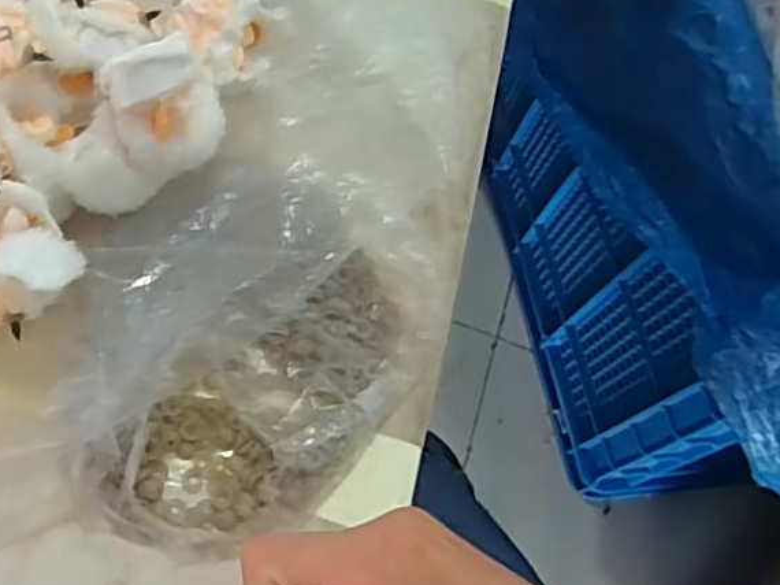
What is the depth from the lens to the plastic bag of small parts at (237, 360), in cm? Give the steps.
Edge pixels: (234, 174), (234, 548)
True size across the line of sight: about 15.9 cm
Size in the image = 548 - 174 = 374 px
Focal length: about 790 px
Distance from the camera = focal length * true size / size in the image = 790 * 15.9 / 374 = 33.6 cm
